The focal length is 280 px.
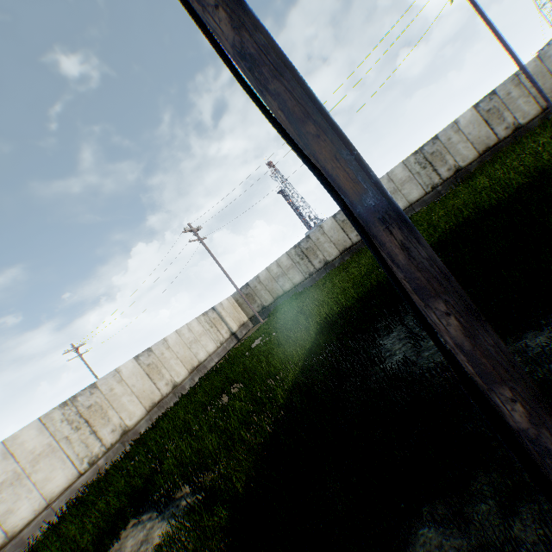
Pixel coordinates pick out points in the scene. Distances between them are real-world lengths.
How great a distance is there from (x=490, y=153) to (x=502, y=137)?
3.51ft

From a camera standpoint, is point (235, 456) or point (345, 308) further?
point (345, 308)

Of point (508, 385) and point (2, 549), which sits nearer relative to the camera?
point (508, 385)

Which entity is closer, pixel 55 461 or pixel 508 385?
pixel 508 385

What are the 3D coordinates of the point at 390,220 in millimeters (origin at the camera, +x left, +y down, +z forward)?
(-533, -259, 1287)

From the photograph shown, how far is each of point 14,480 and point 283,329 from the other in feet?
38.0

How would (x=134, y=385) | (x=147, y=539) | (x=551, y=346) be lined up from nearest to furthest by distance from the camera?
1. (x=551, y=346)
2. (x=147, y=539)
3. (x=134, y=385)

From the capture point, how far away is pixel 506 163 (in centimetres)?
1168

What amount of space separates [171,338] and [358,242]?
15528mm

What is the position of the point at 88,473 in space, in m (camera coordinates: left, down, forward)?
(7.80, 8.23, 11.48)

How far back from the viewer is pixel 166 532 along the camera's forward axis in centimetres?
472

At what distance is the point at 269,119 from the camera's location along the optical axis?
4.67ft

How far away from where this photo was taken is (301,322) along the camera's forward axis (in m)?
11.3

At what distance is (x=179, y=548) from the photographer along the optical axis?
13.4 ft

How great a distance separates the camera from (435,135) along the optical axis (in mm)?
18594

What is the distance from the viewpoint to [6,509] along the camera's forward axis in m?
9.41

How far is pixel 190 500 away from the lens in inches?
219

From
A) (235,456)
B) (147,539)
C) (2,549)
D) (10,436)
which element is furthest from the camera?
(10,436)

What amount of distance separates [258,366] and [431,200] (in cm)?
1723

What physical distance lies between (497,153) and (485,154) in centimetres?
62

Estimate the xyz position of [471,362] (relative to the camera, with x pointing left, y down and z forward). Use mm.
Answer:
(-943, 418, 1332)

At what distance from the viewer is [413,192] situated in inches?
779

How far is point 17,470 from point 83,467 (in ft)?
7.15
